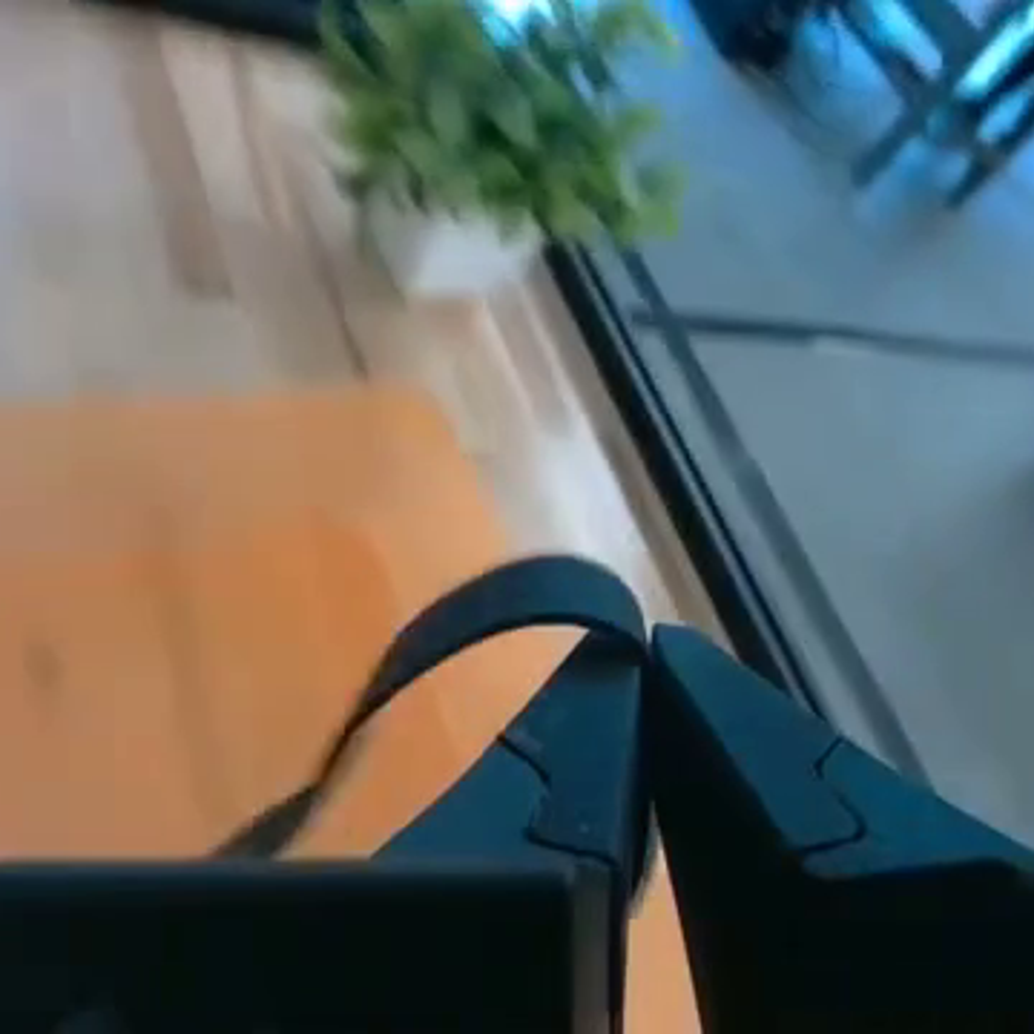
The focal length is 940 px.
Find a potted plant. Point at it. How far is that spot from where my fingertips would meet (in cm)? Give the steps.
Where the fingertips would meet: at (662, 673), depth ≈ 10.9 cm
Potted plant: at (495, 130), depth ≈ 37.7 cm
Ahead = object depth − fingertip depth = 37.7 − 10.9 = 26.8 cm
Right of the fingertips ≈ -4.1 cm
Down from the fingertips ≈ -17.3 cm
Distance = √(ahead² + right² + down²) = √(26.8² + (-4.1)² + (-17.3)²) = 32.2 cm
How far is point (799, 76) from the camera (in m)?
3.577
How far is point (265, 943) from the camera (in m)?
0.035
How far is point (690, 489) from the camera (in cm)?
45.8
